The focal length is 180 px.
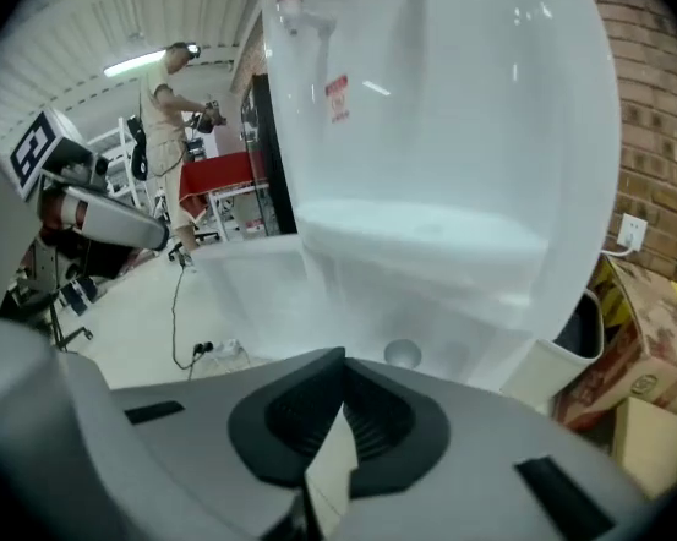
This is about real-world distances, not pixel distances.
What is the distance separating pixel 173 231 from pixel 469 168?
1.584 m

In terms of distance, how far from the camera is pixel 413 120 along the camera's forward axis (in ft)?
0.327

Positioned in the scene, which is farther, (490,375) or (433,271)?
(490,375)

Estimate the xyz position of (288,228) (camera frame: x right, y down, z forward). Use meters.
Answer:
(-0.267, -0.222, 0.943)

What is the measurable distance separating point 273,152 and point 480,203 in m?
0.936

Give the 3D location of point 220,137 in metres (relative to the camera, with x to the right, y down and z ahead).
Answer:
(-2.213, -2.425, 2.606)

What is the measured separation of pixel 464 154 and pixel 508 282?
0.077 metres

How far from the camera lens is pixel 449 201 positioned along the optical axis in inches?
4.13

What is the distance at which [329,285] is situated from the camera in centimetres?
31.2

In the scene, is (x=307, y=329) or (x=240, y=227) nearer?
(x=307, y=329)

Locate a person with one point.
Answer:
(172, 94)

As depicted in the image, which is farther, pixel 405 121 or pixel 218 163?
pixel 218 163

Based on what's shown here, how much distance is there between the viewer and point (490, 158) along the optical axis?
0.232 feet

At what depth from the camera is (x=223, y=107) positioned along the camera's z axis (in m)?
2.257

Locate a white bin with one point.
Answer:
[563,364]

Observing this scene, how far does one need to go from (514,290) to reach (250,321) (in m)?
0.502

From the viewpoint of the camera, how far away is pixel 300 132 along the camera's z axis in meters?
0.177

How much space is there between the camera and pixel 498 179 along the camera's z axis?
72 mm

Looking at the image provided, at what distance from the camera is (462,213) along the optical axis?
9.8 cm
